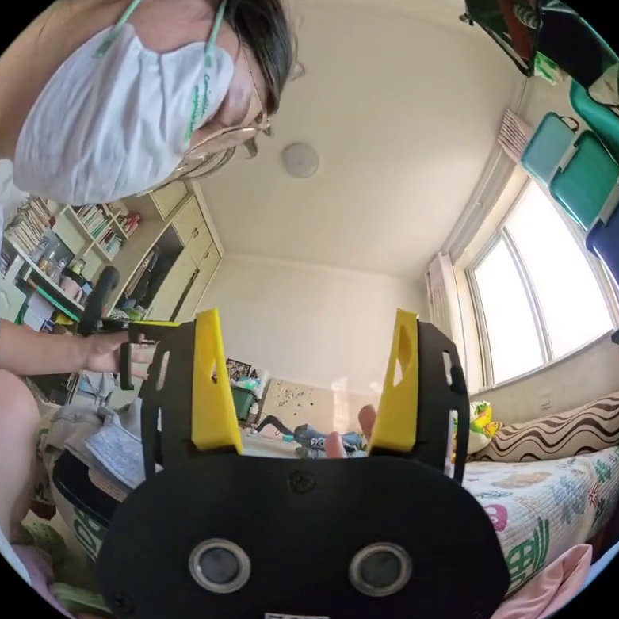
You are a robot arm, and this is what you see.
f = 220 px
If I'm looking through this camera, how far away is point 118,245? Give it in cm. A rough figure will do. 200
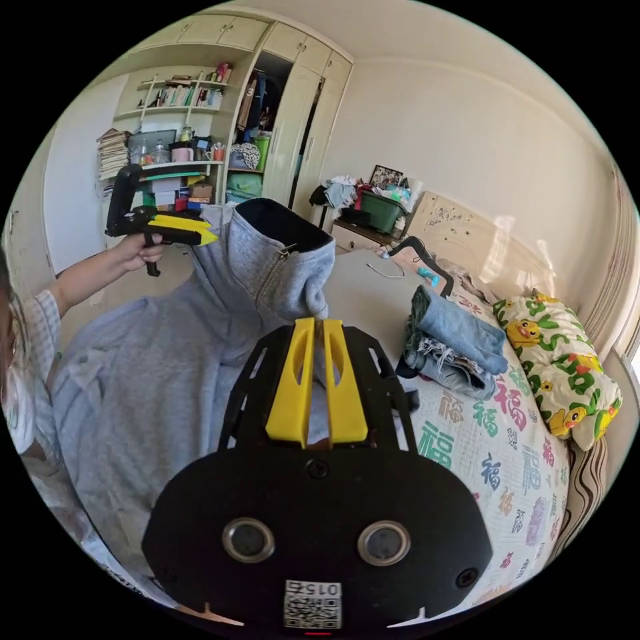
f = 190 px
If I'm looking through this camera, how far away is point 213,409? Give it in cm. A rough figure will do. 24
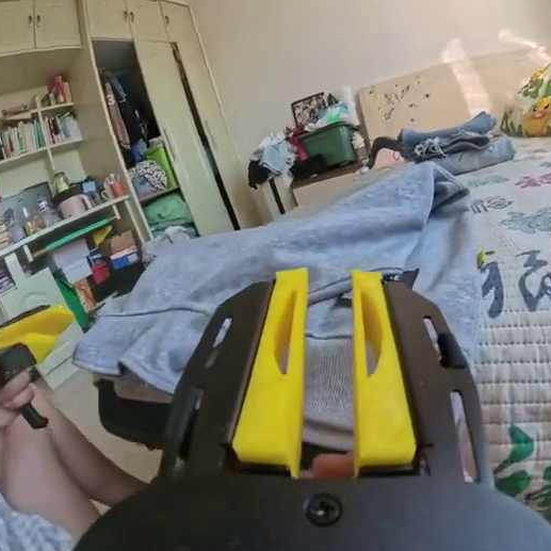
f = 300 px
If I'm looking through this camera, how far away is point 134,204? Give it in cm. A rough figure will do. 226
